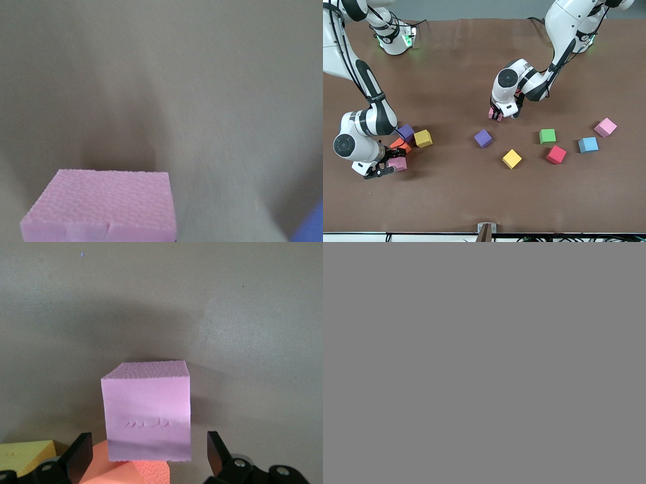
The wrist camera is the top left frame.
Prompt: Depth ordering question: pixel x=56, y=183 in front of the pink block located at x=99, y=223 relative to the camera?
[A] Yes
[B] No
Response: B

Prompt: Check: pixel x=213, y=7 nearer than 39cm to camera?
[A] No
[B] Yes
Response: B

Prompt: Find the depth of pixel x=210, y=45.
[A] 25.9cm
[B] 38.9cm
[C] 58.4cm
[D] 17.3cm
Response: D

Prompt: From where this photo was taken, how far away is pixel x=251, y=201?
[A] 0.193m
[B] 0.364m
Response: A

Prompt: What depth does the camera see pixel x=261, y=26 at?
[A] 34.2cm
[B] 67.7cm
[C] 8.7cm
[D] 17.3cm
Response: D

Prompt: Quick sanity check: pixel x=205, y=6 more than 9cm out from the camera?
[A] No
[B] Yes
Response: B

